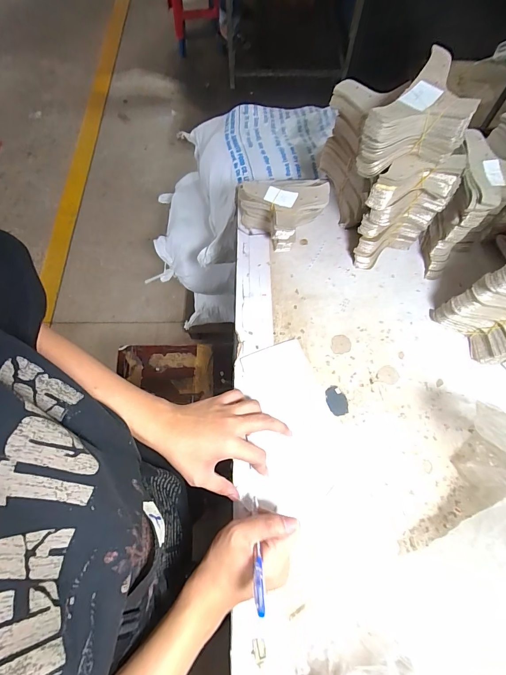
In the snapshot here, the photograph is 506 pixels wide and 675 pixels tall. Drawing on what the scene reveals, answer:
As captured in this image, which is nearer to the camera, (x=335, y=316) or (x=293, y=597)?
(x=293, y=597)

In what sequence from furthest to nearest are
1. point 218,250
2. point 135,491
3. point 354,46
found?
point 354,46 → point 218,250 → point 135,491

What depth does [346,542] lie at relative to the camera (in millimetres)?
407

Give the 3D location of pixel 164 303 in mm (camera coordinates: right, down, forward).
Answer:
(-409, -157, 1534)

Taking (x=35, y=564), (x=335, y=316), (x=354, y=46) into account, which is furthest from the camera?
(x=354, y=46)

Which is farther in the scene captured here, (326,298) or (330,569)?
(326,298)

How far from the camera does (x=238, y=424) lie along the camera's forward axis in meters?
0.401

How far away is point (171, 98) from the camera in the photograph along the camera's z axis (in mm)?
2253

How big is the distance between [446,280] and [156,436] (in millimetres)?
522

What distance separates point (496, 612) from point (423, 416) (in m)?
0.215

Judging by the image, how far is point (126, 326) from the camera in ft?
4.895

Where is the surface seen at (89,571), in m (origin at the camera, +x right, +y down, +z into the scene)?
(-0.124, 0.177, 0.250)

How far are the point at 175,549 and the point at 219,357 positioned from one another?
44.8 centimetres

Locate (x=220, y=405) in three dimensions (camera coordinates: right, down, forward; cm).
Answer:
(-4.2, 8.7, 42.5)

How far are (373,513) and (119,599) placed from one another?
30.6 centimetres

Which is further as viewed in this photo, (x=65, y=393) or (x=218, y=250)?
(x=218, y=250)

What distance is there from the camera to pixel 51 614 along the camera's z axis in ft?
0.716

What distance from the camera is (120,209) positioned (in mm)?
1670

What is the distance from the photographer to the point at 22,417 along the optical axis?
0.713 feet

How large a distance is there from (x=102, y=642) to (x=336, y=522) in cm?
27.5

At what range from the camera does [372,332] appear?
1.677ft

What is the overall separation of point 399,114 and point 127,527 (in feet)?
1.630

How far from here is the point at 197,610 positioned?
0.316 meters
